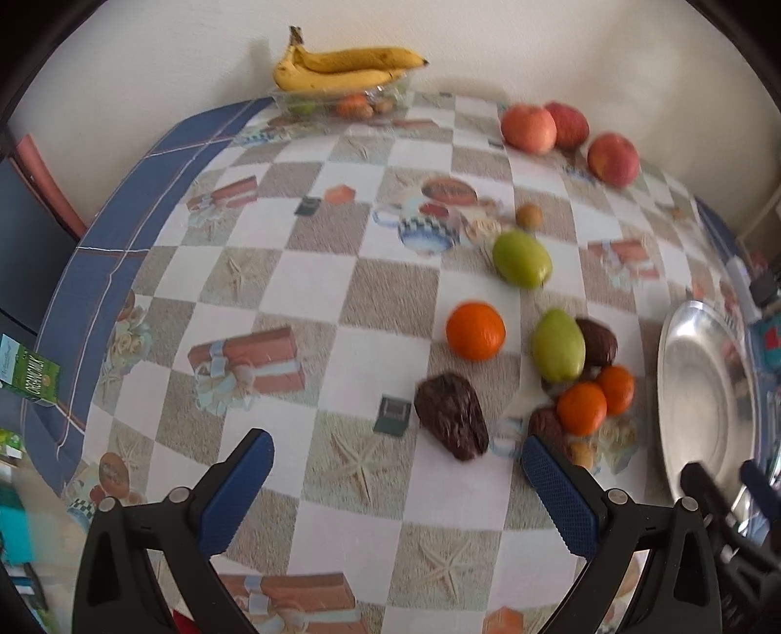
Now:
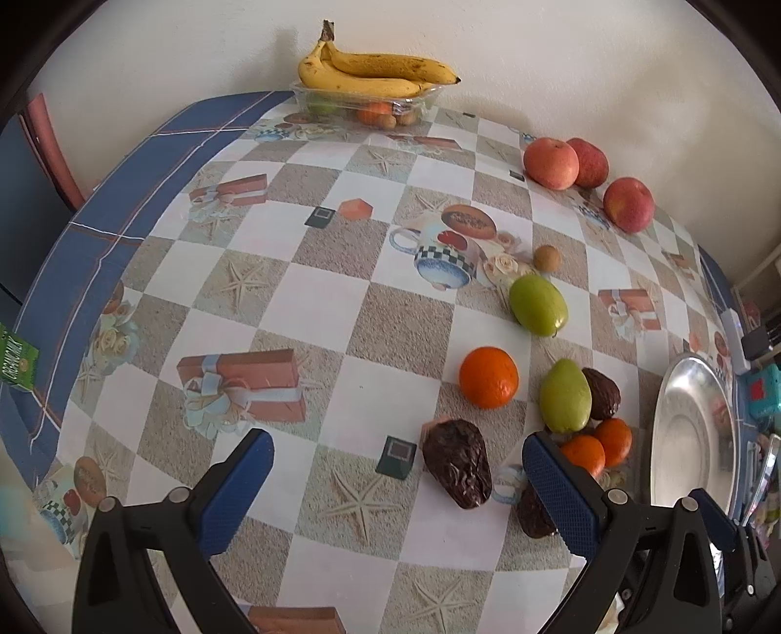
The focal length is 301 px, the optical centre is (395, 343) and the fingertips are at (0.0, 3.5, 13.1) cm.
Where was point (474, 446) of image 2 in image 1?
[462, 394]
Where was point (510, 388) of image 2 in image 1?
[496, 338]
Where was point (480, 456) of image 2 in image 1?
[470, 405]
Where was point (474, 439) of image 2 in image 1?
[462, 388]
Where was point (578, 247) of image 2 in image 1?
[562, 203]
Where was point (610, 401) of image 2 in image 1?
[606, 347]
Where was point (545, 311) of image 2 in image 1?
[528, 263]
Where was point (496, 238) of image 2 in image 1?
[477, 203]
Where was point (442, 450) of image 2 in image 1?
[431, 401]
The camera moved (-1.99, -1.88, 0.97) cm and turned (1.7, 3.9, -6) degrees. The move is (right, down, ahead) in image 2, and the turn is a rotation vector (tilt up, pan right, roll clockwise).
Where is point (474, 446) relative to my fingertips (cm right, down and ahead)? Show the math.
Same point in image 1: (462, 394)
Lens distortion: too large to triangulate
Depth: about 14.8 cm
Right of the camera: about 4.1 cm
Down from the camera: about 5.4 cm
Offset = (right, down, depth) - fingertips = (4.1, 5.4, 14.8) - (0.0, 3.5, 13.1) = (4.1, 1.9, 1.7) cm
Between the fingers? no
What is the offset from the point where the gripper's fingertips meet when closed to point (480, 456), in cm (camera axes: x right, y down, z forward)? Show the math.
Same point in image 1: (470, 405)
Lens distortion: too large to triangulate
Depth: about 15.2 cm
Right of the camera: about 4.6 cm
Down from the camera: about 6.2 cm
Offset = (right, down, depth) - fingertips = (4.6, 6.2, 15.2) - (0.0, 3.5, 13.1) = (4.6, 2.7, 2.1) cm
Between the fingers? no
